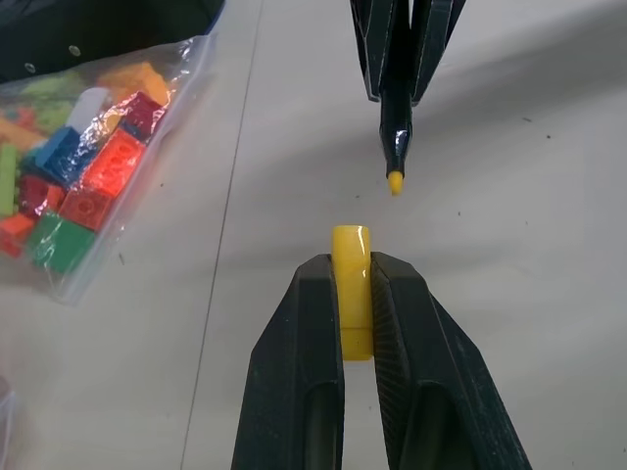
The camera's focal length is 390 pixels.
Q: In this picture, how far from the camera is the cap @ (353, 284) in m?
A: 0.092
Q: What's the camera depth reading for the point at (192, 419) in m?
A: 0.217
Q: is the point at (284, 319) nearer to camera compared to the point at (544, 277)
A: Yes.
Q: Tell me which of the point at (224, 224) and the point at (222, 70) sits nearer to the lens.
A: point at (224, 224)
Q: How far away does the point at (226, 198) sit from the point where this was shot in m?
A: 0.305
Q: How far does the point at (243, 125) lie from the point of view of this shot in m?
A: 0.348
